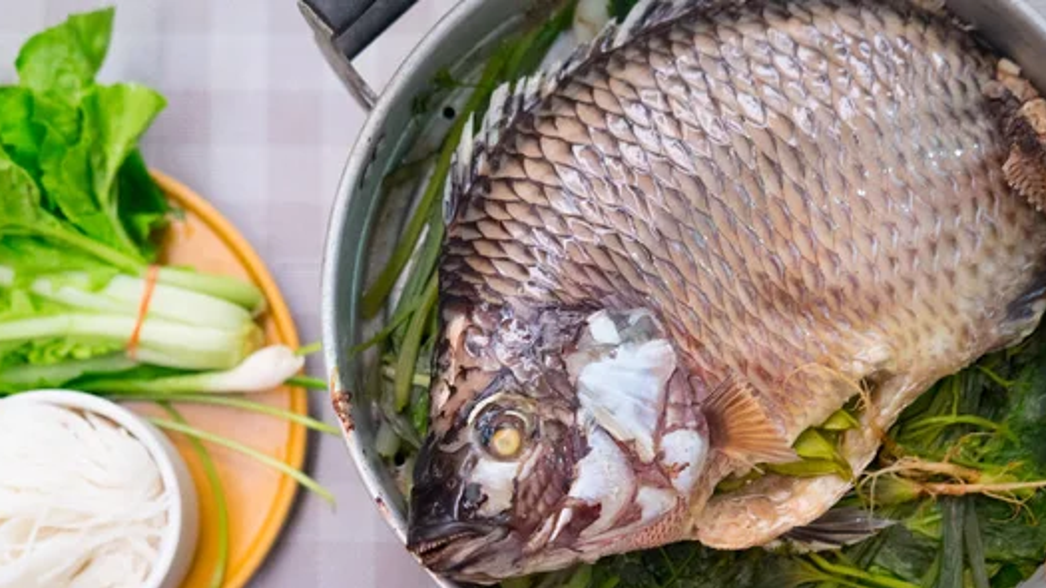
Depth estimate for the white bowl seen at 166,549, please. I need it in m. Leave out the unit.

0.643

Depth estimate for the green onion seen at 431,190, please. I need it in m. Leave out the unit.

0.604

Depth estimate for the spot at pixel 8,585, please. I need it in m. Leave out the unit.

0.643

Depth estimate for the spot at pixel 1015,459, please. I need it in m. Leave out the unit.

0.599

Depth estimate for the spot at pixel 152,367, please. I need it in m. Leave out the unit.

0.683

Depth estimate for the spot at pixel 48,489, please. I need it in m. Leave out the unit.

0.645

